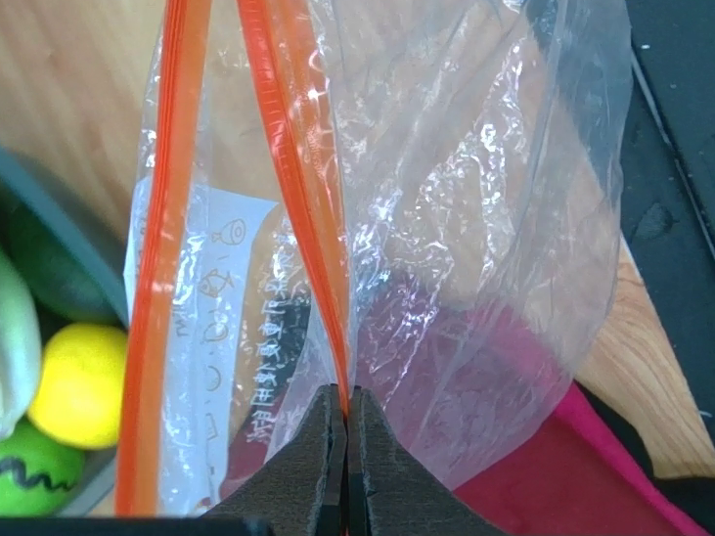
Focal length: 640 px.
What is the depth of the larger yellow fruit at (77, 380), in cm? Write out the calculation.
Physical span ≈ 7.7 cm
Edge pixels: (70, 445), (84, 323)
Span in pixels = √((84 − 70)² + (445 − 323)²) = 123 px
Distance from the camera = focal length × physical span / span in pixels = 640 × 7.7 / 123 = 40.1 cm
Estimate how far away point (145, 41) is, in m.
0.379
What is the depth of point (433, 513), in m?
0.080
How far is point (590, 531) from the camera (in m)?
0.336
